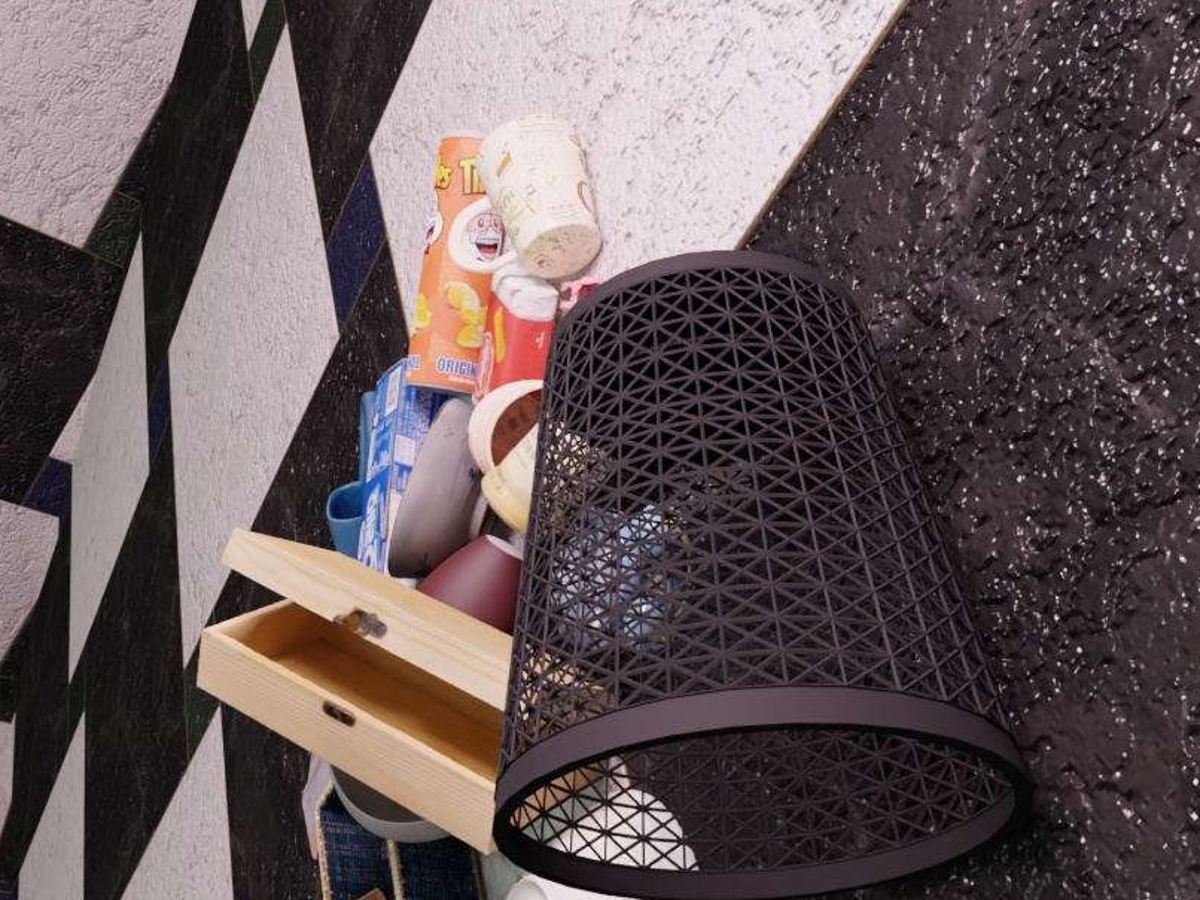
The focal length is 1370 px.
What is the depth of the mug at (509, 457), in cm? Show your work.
Edge pixels: (530, 379), (515, 533)
Physical span parallel to the image plane ≈ 10.8 cm
Span in pixels = √((530 - 515)² + (533 - 379)²) = 155 px
Distance = focal length · physical span / span in pixels = 1370 · 10.8 / 155 = 95.5 cm
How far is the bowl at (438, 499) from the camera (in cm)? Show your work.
Edge pixels: (454, 397), (422, 576)
Physical span parallel to the image plane ≈ 13.8 cm
Span in pixels = √((454 - 422)² + (576 - 397)²) = 182 px
Distance = focal length · physical span / span in pixels = 1370 · 13.8 / 182 = 103.9 cm
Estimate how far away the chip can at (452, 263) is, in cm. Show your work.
Edge pixels: (479, 137), (440, 390)
Physical span parallel to the image plane ≈ 21.2 cm
Span in pixels = √((479 - 440)² + (390 - 137)²) = 256 px
Distance = focal length · physical span / span in pixels = 1370 · 21.2 / 256 = 113.5 cm
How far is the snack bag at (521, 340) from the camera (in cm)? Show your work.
Edge pixels: (515, 260), (494, 389)
Physical span parallel to the image plane ≈ 9.8 cm
Span in pixels = √((515 - 494)² + (389 - 260)²) = 131 px
Distance = focal length · physical span / span in pixels = 1370 · 9.8 / 131 = 102.5 cm
